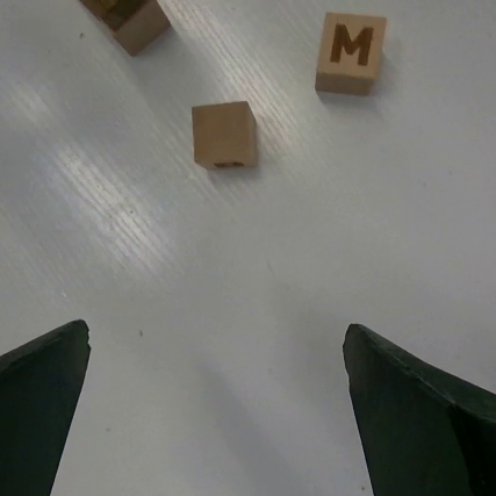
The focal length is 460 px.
If the camera rolled a full turn around its lens axis, which side of the image would the lettered block at [352, 43] be on, left or right?
=> right
Of the lettered block at [352, 43] or the plain wood cube at [225, 136], which would a right-moving sweep hit last?
=> the lettered block
If the image is read out row by row starting from the top, is the lettered block at [352, 43] reached before the plain wood cube at [225, 136]?
=> yes
